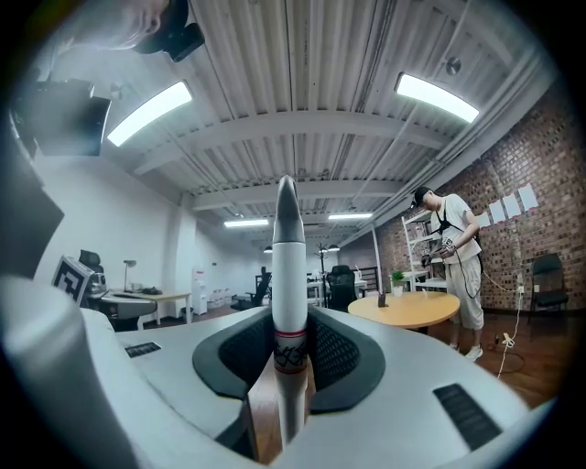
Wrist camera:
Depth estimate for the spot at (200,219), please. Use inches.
232.0 in.
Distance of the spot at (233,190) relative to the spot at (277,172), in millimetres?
1948 mm.
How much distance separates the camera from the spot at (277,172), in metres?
4.330 m.
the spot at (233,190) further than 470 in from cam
No.
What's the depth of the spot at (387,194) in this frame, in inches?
187.8 in.
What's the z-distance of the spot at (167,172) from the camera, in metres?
3.555 m.
